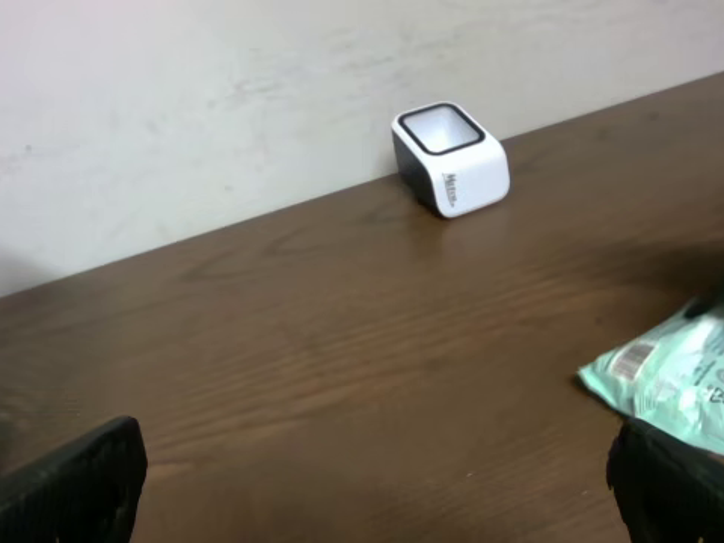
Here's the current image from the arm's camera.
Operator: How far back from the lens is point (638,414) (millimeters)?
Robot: 267 millimeters
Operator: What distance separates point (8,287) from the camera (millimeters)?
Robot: 539 millimeters
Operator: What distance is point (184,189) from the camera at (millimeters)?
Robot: 554 millimeters
